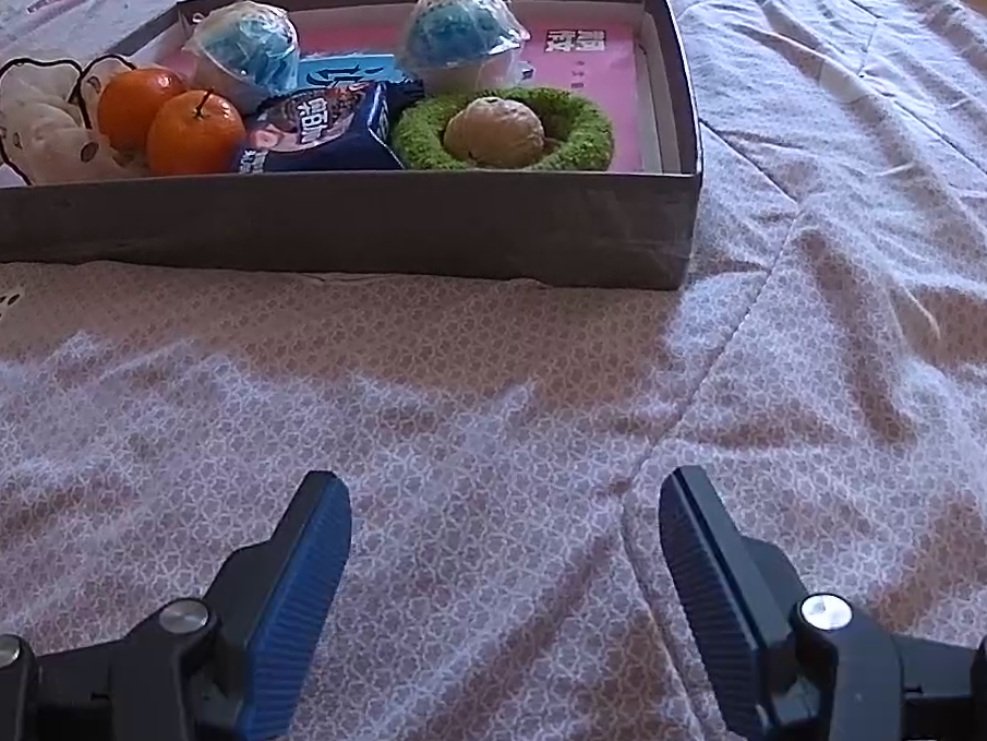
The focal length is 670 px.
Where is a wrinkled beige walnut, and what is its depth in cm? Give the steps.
Pixel: (494, 131)
Edges: (446, 126), (545, 138)
Span in the image = √((545 − 446)² + (138 − 126)²) = 100 px
Real span ≈ 3.2 cm
Depth = focal length × real span / span in the image = 670 × 3.2 / 100 = 21.4 cm
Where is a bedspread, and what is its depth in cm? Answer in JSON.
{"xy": [949, 358], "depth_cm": 16.8}
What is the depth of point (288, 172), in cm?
18.4
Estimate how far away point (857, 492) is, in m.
0.13
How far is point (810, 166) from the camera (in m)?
0.23
